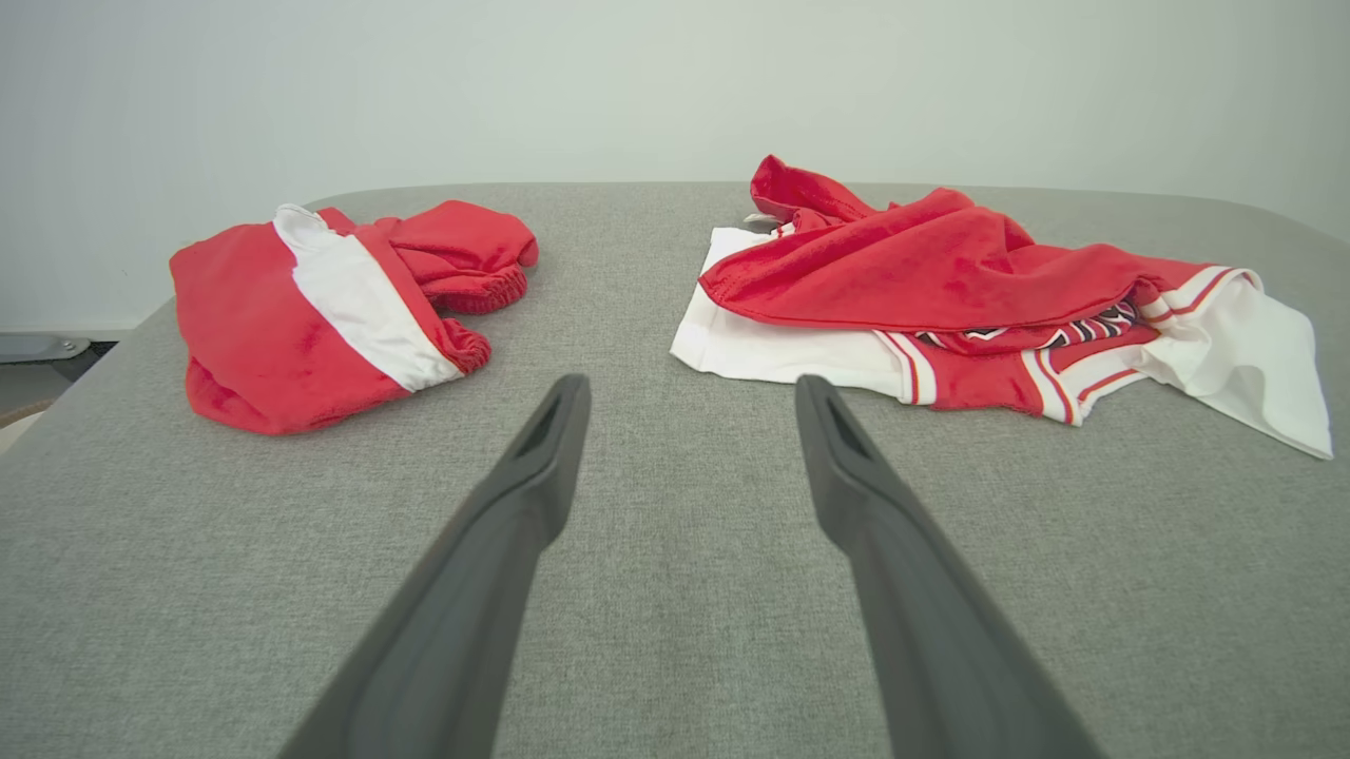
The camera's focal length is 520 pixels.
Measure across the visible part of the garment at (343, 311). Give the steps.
Actual size ≈ 18.4 cm
Edge pixels: (182, 333), (526, 288)
Size in pixels = sqrt((526 - 182)^2 + (333 - 288)^2) = 347 px
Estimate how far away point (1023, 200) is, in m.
0.449
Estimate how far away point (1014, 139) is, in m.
0.602
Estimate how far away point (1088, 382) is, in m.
0.256
